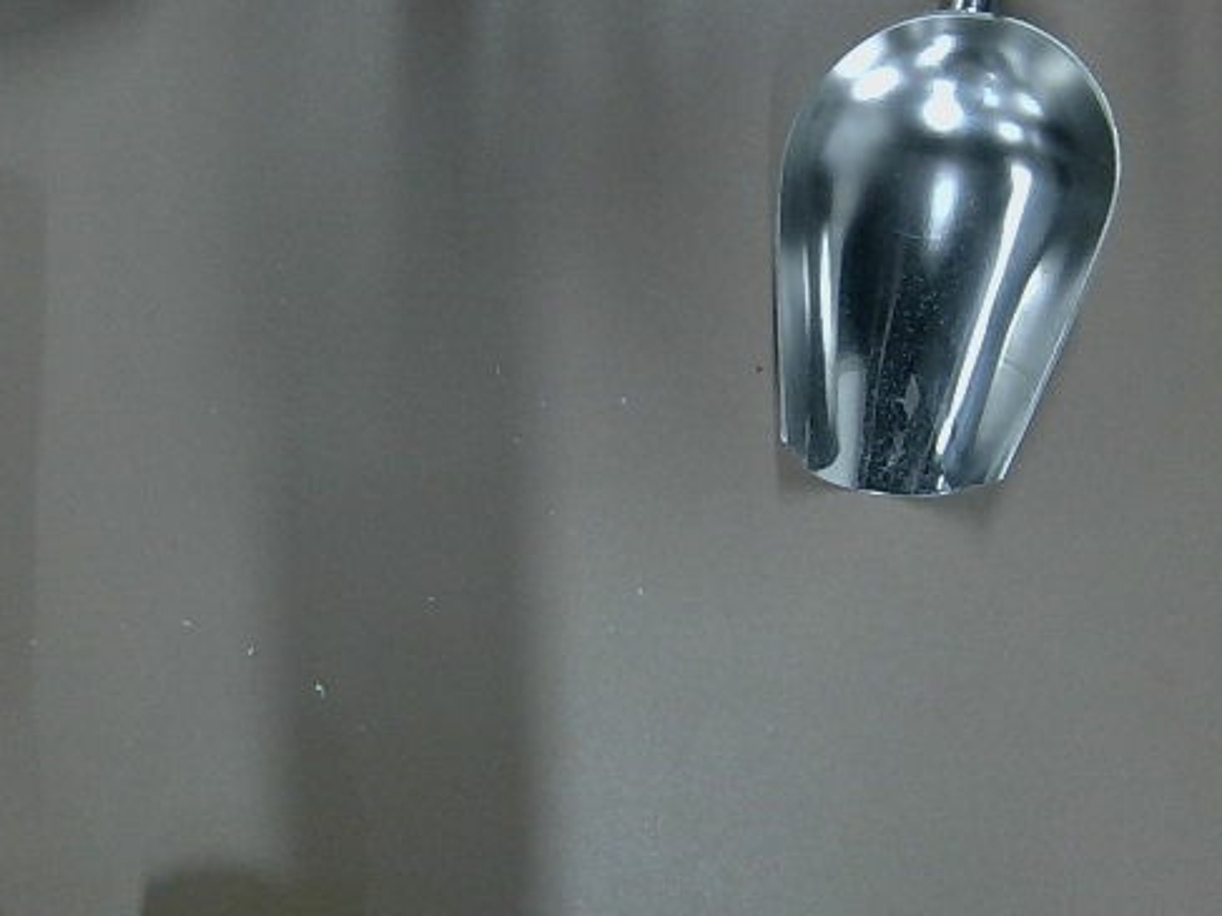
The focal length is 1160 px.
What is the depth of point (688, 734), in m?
0.381
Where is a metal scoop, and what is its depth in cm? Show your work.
Pixel: (947, 194)
Endpoints: (817, 95), (1113, 199)
Apparent size = √((1113 − 817)² + (199 − 95)²) = 314 px
Physical size ≈ 9.0 cm
Depth = focal length × physical size / apparent size = 1160 × 9.0 / 314 = 33.2 cm
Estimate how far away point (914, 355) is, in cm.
35.3
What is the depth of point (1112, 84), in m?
0.372
